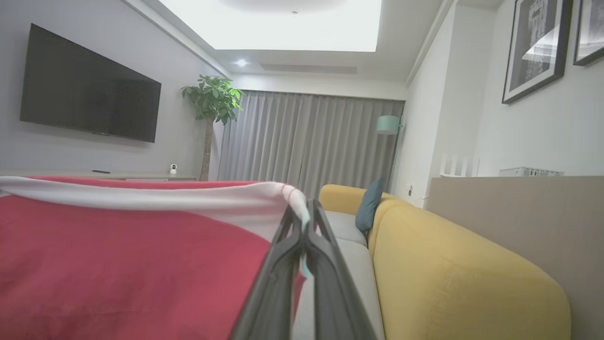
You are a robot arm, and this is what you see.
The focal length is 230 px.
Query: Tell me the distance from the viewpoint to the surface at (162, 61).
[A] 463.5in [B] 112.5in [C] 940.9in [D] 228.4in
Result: B
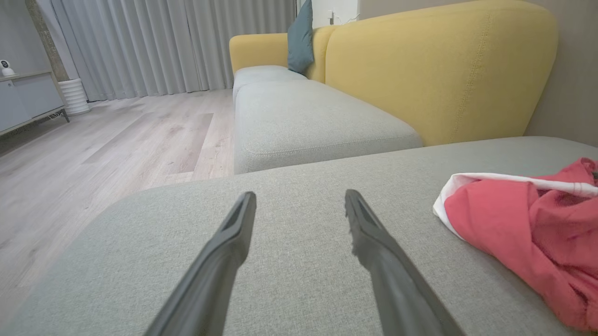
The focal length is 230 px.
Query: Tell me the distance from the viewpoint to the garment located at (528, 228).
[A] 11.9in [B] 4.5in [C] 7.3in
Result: C
